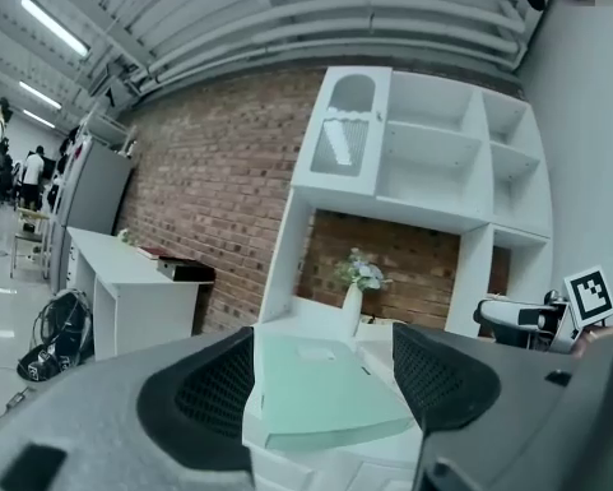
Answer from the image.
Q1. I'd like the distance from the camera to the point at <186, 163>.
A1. 1350 mm

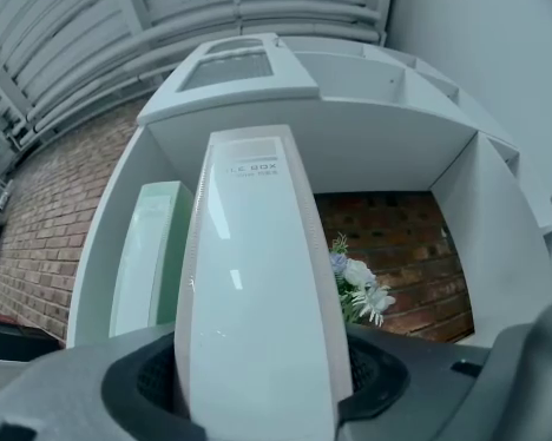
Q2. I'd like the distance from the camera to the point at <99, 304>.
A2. 127 mm

